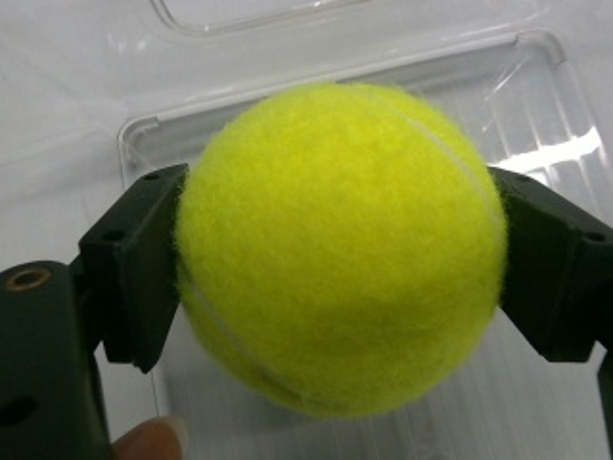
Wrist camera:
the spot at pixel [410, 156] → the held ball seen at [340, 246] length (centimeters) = 2.2
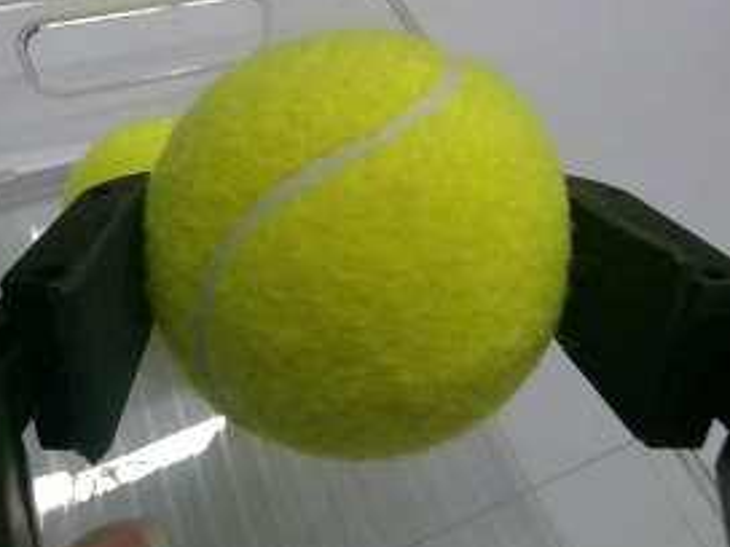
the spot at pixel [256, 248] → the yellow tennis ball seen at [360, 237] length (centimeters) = 1.4
